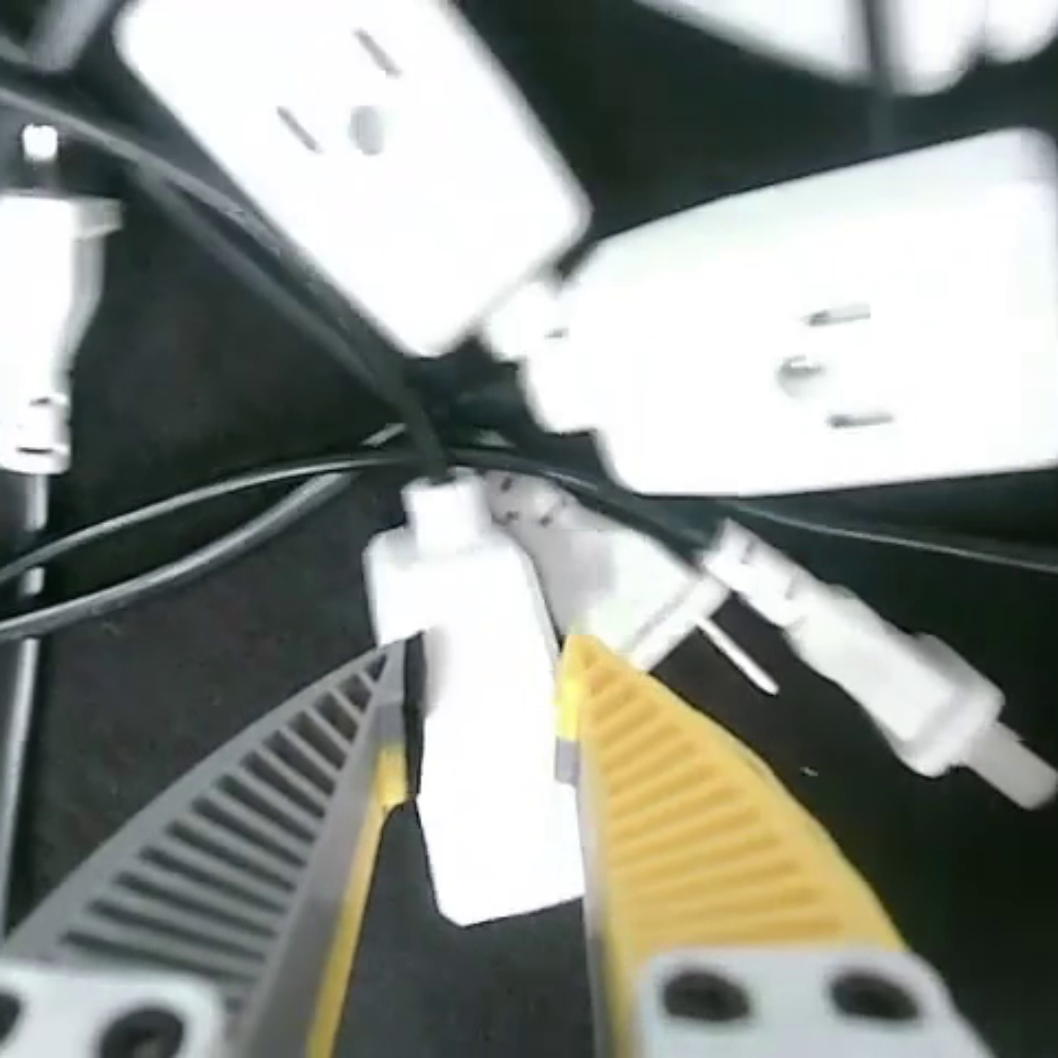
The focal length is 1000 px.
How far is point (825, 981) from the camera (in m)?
0.074
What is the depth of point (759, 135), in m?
0.126
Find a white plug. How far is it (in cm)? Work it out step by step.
Position in the image: (867, 325)
Endpoints: (771, 189), (804, 491)
Apparent size = sqrt((804 - 771)**2 + (491 - 189)**2) = 304 px
True size ~ 3.5 cm
Depth = focal length * true size / apparent size = 1000 * 3.5 / 304 = 11.5 cm
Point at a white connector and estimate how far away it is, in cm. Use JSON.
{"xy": [935, 706], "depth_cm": 14.4}
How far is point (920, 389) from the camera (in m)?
0.109
